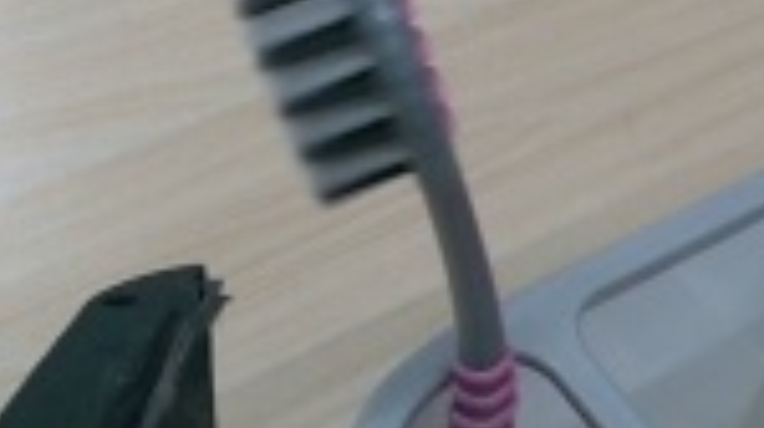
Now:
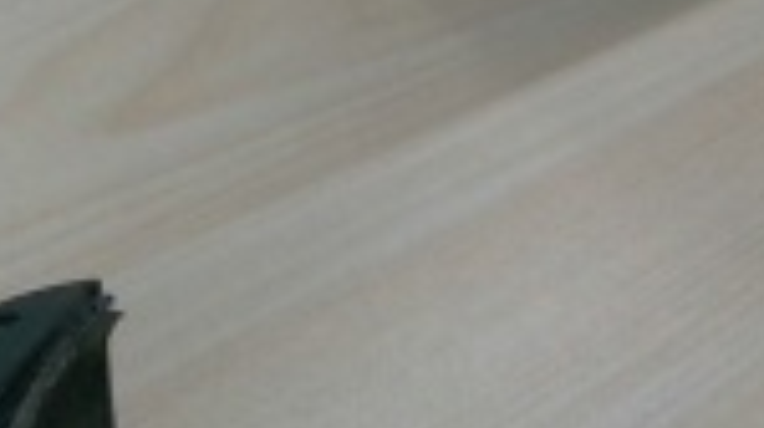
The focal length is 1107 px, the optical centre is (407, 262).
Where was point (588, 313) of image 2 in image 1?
out of view
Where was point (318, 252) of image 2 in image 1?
out of view
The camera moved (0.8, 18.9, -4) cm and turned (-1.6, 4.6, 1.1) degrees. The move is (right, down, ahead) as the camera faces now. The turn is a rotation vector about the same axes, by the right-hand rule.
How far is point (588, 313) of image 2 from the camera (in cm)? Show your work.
Match in image 1: out of view, so can't triangulate
Depth ~ 19.0 cm
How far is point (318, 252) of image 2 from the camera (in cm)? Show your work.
Match in image 1: out of view, so can't triangulate
Depth ~ 19.2 cm
